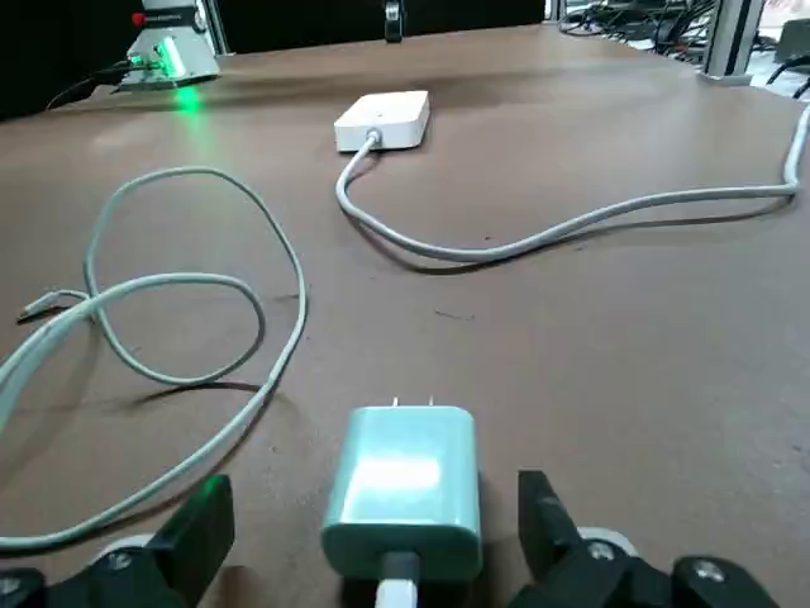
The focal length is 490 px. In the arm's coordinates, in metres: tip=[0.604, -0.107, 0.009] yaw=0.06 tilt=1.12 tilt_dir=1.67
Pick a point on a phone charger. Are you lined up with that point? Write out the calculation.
Phone charger: at (405, 488)
Where the gripper would land if it went straight down: (379, 477)
Gap right in the image ≈ 0.009 m
Gap up in the image ≈ -0.018 m
Image right, in the arm's axes = (cos(yaw), sin(yaw)) = (cos(0.06), sin(0.06)) = (0.998, 0.060)
Image up, in the arm's axes = (-sin(yaw), cos(yaw)) = (-0.060, 0.998)
Move = gap right · image right + gap up · image up = 0.009 · (0.998, 0.060) + (-0.018) · (-0.060, 0.998) = (0.010, -0.017) m
Target = tip + move = (0.604, -0.107) + (0.010, -0.017) = (0.614, -0.124) m
Distance to move = √(0.010² + (-0.017)²) = 0.01972 m
Lined up (within 0.02 m)? 0.01972 < 0.02, so yes
